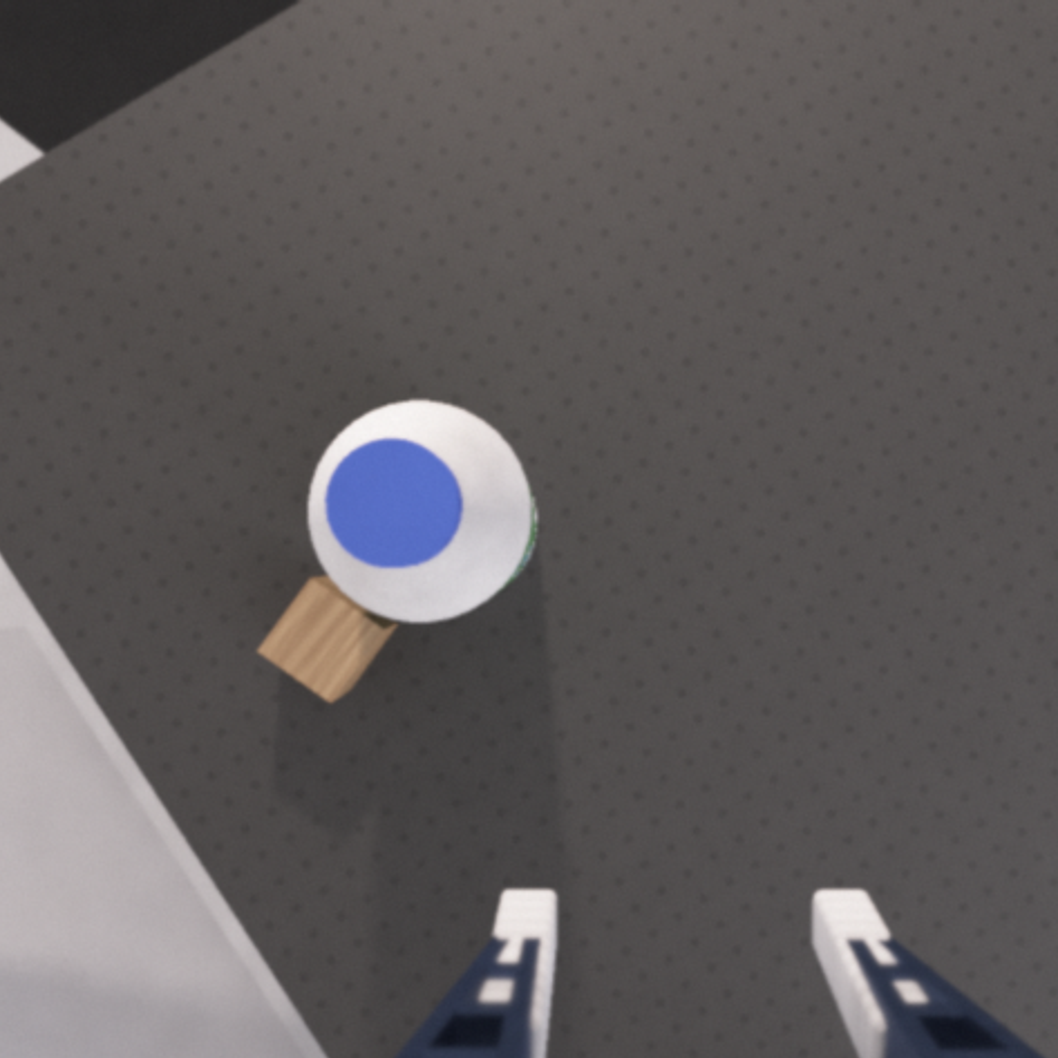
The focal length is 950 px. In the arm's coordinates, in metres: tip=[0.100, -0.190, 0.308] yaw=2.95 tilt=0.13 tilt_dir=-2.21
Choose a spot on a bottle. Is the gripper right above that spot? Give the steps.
Bottle: at (421, 513)
Going straight down, the gripper lands at: (595, 671)
Gap right in the image ≈ -0.046 m
Gap up in the image ≈ 0.055 m
Image right, in the arm's axes = (cos(yaw), sin(yaw)) = (cos(2.95), sin(2.95)) = (-0.982, 0.190)
Image up, in the arm's axes = (-sin(yaw), cos(yaw)) = (-0.190, -0.982)
Move = gap right × image right + gap up × image up = -0.046 × (-0.982, 0.190) + 0.055 × (-0.190, -0.982) = (0.035, -0.063) m
New position = tip + move = (0.100, -0.190) + (0.035, -0.063) = (0.135, -0.253) m
Distance to move = √(0.035² + (-0.063)²) = 0.072 m
Lined up (within 0.02 m)? 0.072 ≥ 0.02, so no
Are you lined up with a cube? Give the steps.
Cube: at (327, 638)
Going straight down, the gripper lands at: (595, 671)
Gap right in the image ≈ -0.096 m
Gap up in the image ≈ 0.016 m
Image right, in the arm's axes = (cos(yaw), sin(yaw)) = (cos(2.95), sin(2.95)) = (-0.982, 0.190)
Image up, in the arm's axes = (-sin(yaw), cos(yaw)) = (-0.190, -0.982)
Move = gap right × image right + gap up × image up = -0.096 × (-0.982, 0.190) + 0.016 × (-0.190, -0.982) = (0.091, -0.034) m
New position = tip + move = (0.100, -0.190) + (0.091, -0.034) = (0.191, -0.224) m
Distance to move = √(0.091² + (-0.034)²) = 0.097 m
Lined up (within 0.02 m)? 0.097 ≥ 0.02, so no
